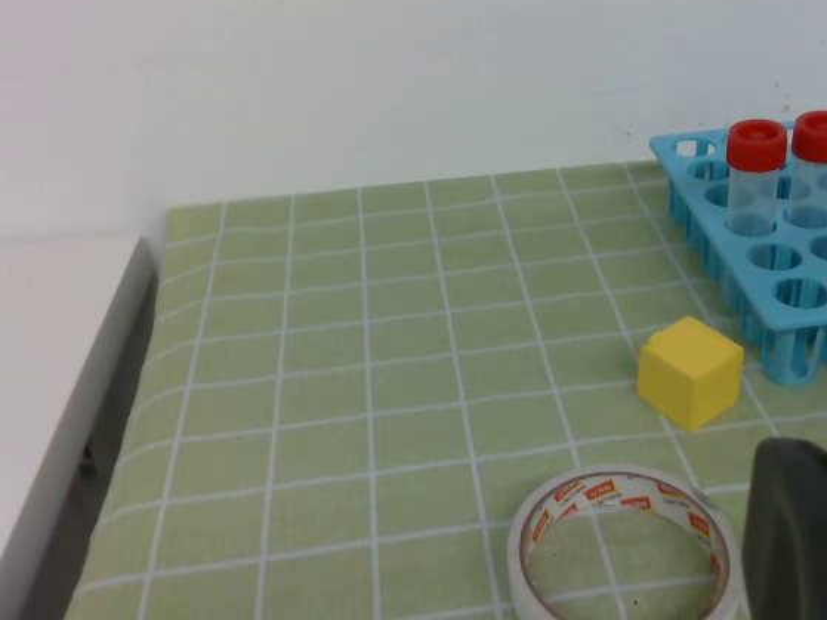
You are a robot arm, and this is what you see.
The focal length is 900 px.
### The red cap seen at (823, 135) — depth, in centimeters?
46.6 cm

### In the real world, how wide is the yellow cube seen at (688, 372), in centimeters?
5.5 cm

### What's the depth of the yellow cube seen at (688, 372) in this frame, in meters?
0.431 m

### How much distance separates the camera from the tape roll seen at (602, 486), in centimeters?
40.4 cm

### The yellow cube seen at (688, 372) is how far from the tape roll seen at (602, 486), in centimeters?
7.1 cm

